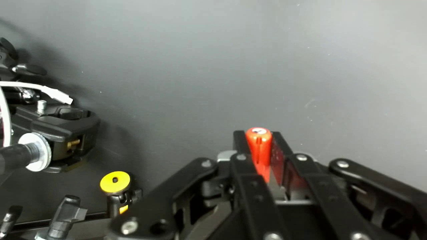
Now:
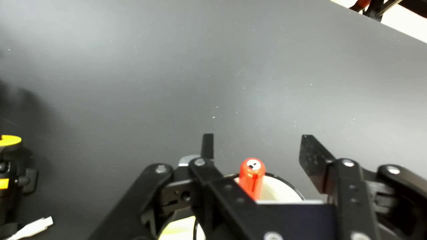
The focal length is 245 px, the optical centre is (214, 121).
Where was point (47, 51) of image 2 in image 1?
[131, 92]
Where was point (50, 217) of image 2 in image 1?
hidden
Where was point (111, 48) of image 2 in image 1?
[184, 85]
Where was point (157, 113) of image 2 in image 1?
[228, 145]
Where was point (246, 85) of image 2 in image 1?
[313, 117]
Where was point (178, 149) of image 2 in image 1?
hidden
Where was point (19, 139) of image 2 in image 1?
[128, 176]
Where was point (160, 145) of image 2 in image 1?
hidden
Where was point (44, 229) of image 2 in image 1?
hidden
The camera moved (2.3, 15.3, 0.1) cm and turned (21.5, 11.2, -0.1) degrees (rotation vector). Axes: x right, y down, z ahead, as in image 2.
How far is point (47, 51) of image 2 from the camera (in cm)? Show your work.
In image 1: (131, 92)
Lens distortion: small
With the camera's turn undone = (131, 92) rotated by (-21.5, -11.2, 0.1) degrees = (69, 187)
Disparity in y = 187 - 51 = 136 px
Pixels from centre = 187 - 121 = 66 px
Depth = (focal length * move down - pixels from centre * move ahead) / disparity = (245 * 15.3 - 66 * 0.1) / 136 = (3748.5 - 6.6) / 136 = 3741.9 / 136 = 27.5 cm
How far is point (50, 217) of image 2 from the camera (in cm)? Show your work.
In image 1: hidden, so can't triangulate
Depth by eye ≈ 24.3 cm
